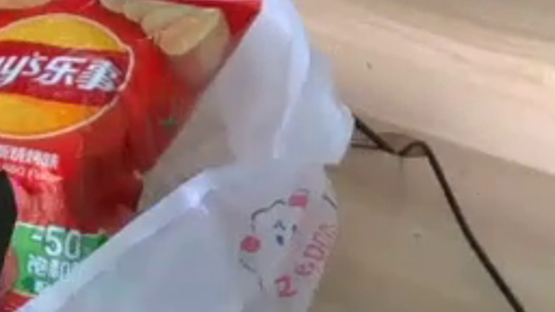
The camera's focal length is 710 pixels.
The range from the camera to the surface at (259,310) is 31 cm.
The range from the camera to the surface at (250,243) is 30 cm.
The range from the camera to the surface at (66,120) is 31 cm.
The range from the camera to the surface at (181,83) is 36 cm.
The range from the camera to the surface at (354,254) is 44 cm.
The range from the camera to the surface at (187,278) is 28 cm.
